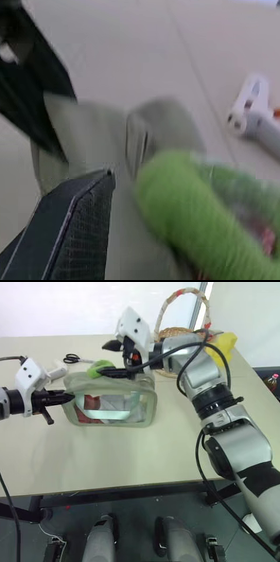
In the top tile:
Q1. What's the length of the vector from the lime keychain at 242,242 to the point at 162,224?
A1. 1.1 in

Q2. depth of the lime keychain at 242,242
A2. 5.4 in

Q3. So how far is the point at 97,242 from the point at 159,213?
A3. 2.4 in

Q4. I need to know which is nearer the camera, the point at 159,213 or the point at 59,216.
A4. the point at 59,216

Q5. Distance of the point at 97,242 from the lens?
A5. 3.4 in

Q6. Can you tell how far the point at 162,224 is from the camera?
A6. 5.8 in

